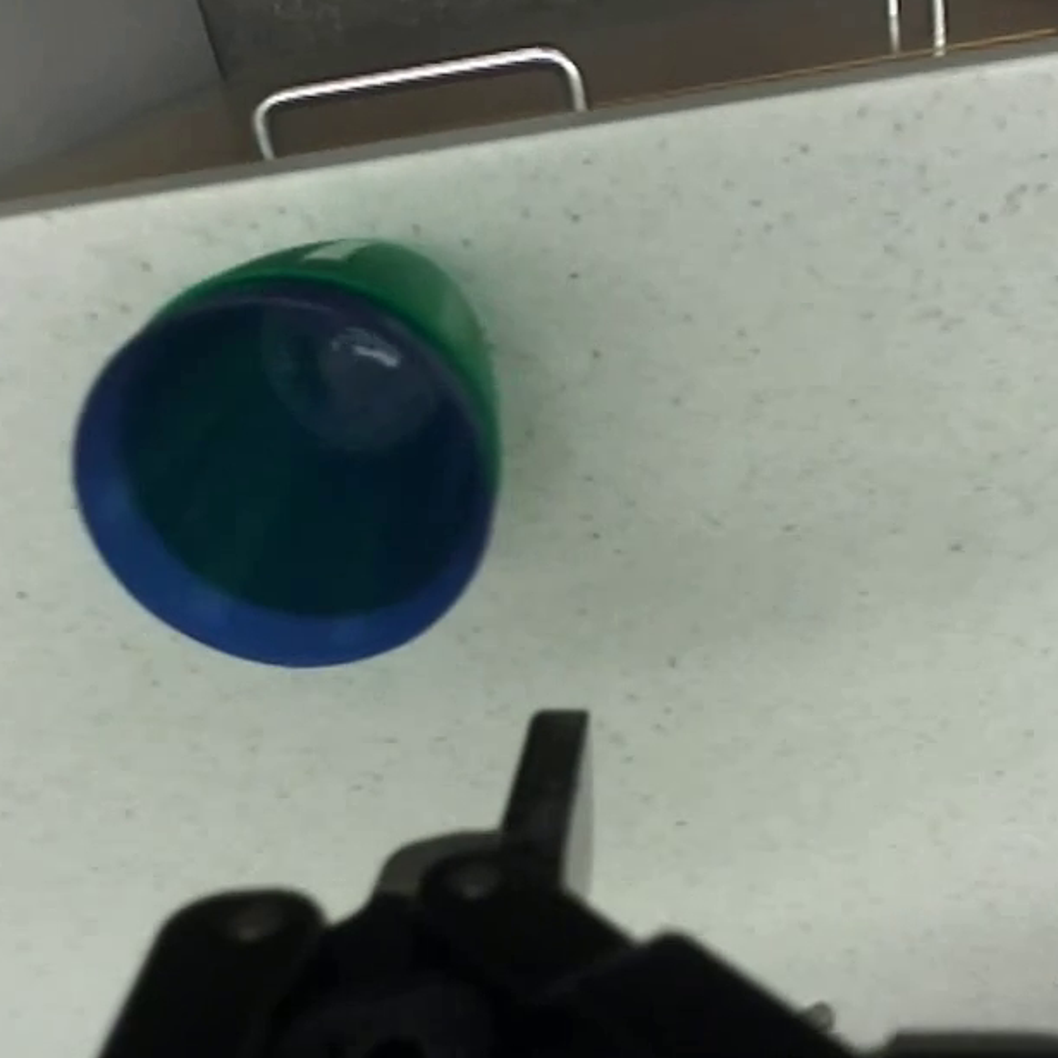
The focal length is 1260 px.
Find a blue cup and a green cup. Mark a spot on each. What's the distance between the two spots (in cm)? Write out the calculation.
Blue cup: at (157, 549), depth ≈ 26.3 cm
Green cup: at (422, 301), depth ≈ 26.7 cm
Difference across the image ≈ 7.6 cm
Depth difference = 26.7 - 26.3 = 0.4 cm
Straight-line distance = √(difference across the image² + depth difference²) = √(7.6² + 0.4²) = 7.6 cm
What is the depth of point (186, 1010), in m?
0.097
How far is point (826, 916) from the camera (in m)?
0.427
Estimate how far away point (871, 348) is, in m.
0.331
